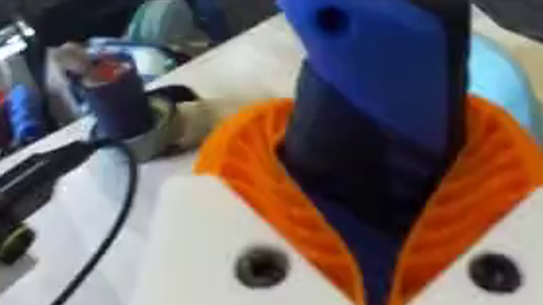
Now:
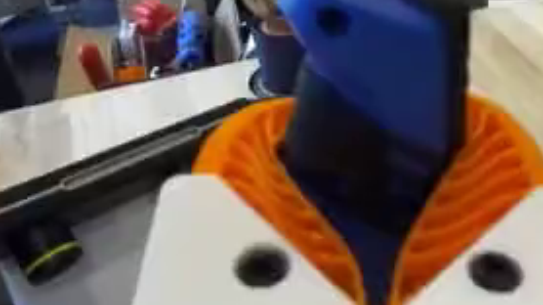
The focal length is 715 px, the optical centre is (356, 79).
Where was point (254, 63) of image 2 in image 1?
[91, 118]
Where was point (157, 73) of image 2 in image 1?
out of view
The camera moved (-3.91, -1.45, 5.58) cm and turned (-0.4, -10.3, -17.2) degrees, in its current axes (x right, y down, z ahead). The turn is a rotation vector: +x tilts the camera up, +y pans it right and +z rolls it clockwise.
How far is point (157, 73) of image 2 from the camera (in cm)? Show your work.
Same point in image 1: out of view, so can't triangulate
Depth by eye ≈ 107.9 cm
